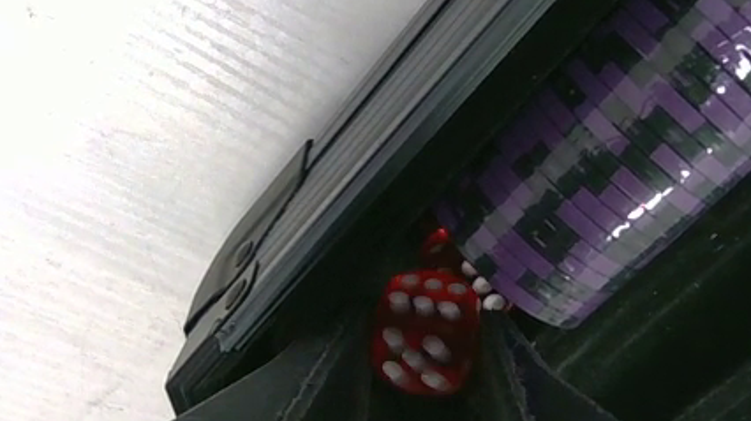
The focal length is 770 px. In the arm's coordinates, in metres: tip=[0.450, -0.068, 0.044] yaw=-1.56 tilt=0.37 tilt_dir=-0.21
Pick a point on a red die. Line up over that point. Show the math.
Red die: at (422, 347)
Going straight down, the gripper lands at: (420, 321)
Gap right in the image ≈ 0.000 m
Gap up in the image ≈ 0.001 m
Image right, in the arm's axes = (cos(yaw), sin(yaw)) = (cos(-1.56), sin(-1.56)) = (0.011, -1.000)
Image up, in the arm's axes = (-sin(yaw), cos(yaw)) = (1.000, 0.011)
Move = gap right × image right + gap up × image up = 0.000 × (0.011, -1.000) + 0.001 × (1.000, 0.011) = (0.001, 0.000) m
Goal = tip + move = (0.450, -0.068) + (0.001, 0.000) = (0.451, -0.068) m
Length of the move = √(0.001² + 0.000²) = 0.001 m
Lined up before moving (within 0.02 m)? 0.001 < 0.02, so yes
